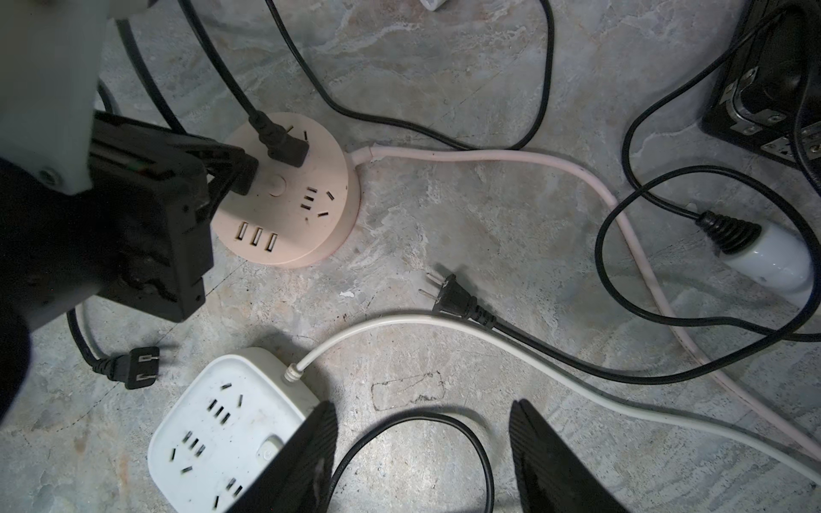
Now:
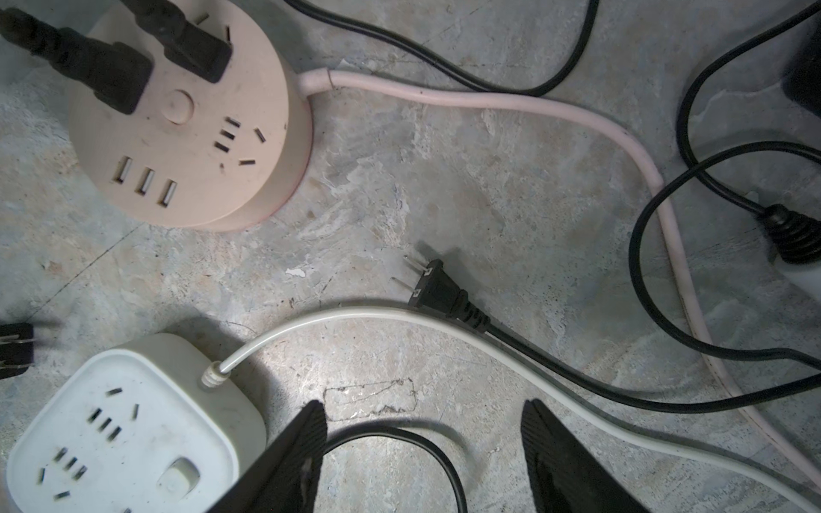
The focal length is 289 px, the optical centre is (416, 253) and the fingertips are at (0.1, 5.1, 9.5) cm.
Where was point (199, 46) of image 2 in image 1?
[292, 146]
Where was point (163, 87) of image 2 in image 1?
[266, 175]
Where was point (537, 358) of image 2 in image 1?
[538, 348]
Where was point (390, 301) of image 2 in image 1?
[418, 310]
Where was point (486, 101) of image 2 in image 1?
[479, 155]
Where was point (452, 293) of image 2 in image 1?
[464, 299]
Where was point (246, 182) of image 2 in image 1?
[323, 227]
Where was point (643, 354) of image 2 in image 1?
[625, 338]
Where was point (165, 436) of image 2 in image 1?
[261, 418]
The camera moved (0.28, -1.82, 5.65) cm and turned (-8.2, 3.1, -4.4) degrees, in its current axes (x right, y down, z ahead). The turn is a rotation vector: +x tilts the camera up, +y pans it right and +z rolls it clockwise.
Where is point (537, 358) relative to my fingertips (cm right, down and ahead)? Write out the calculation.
Same point in image 1: (538, 348)
Lens distortion: small
Without the rotation = (538, 348) rotated by (8.2, -3.1, 4.4) degrees = (510, 310)
Disparity in y = 310 − 358 = -48 px
Pixels from centre = 310 − 253 = 57 px
Depth = (focal length × move down − pixels from centre × move ahead) ÷ disparity = (289 × (-1.82) − 57 × 5.65) ÷ (-48) = (-525.98 − 322.05) ÷ (-48) = -848.03 ÷ (-48) = 17.7 cm
Right of the camera ≈ 7.3 cm
Down from the camera ≈ 6.0 cm
From the fingertips = (right, down, depth) − fingertips = (7.3, 6.0, 17.7) − (0.1, 5.1, 9.5) = (7.2, 0.9, 8.2) cm
If I closed now, would that point be between the fingertips? no
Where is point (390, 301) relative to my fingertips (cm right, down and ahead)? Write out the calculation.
Same point in image 1: (418, 310)
Lens distortion: small
Without the rotation = (418, 310) rotated by (8.2, -3.1, 4.4) degrees = (400, 267)
Disparity in y = 267 − 301 = -34 px
Pixels from centre = 267 − 253 = 14 px
Depth = (focal length × move down − pixels from centre × move ahead) ÷ disparity = (289 × (-1.82) − 14 × 5.65) ÷ (-34) = (-525.98 − 79.1) ÷ (-34) = -605.08 ÷ (-34) = 17.8 cm
Right of the camera ≈ -1.6 cm
Down from the camera ≈ 2.7 cm
From the fingertips = (right, down, depth) − fingertips = (-1.6, 2.7, 17.8) − (0.1, 5.1, 9.5) = (-1.7, -2.4, 8.3) cm
If I closed now, would that point be between the fingertips? no
